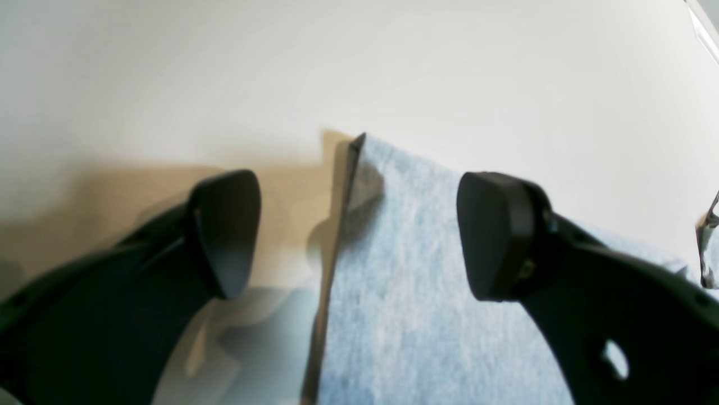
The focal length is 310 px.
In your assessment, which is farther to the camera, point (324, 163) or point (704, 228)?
point (704, 228)

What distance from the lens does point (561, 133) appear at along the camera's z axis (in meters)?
0.18

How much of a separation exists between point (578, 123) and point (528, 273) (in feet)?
0.55

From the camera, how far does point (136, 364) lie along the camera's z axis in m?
0.06

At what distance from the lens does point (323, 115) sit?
0.12 meters

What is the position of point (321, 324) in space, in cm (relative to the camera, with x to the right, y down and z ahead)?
(-1.6, 4.4, 11.3)

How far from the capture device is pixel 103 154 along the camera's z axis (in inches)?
3.56

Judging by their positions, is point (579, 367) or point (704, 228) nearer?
point (579, 367)

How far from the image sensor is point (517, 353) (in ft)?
0.50

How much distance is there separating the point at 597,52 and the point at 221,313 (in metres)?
0.28

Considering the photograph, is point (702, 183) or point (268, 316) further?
point (702, 183)

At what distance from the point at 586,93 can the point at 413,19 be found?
0.14m

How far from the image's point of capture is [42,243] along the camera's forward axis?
0.08 meters

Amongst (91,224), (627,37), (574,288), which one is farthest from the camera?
(627,37)

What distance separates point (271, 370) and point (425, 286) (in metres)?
0.07

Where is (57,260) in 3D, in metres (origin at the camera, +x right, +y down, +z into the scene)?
(-0.086, 0.015, 0.084)

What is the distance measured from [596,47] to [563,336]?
0.23 metres

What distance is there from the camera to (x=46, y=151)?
0.09 m

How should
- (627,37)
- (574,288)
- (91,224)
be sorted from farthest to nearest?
(627,37) > (91,224) > (574,288)

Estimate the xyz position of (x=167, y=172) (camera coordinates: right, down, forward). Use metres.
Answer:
(-0.063, -0.010, 0.097)

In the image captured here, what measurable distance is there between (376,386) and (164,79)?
134mm

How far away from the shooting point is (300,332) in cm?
11.0

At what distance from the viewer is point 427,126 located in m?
0.14
